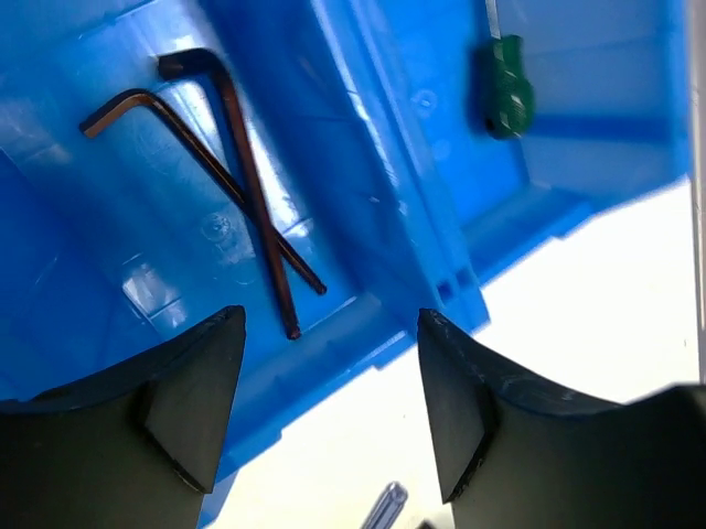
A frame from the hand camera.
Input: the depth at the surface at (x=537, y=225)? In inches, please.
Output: 11.4
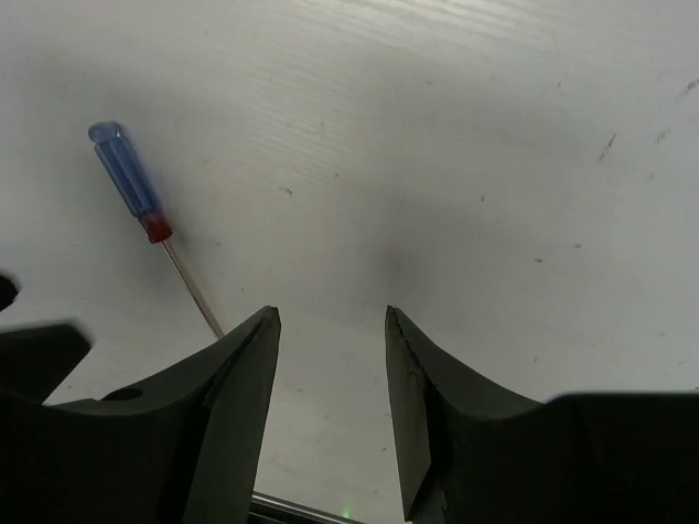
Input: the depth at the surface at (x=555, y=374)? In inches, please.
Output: 11.3
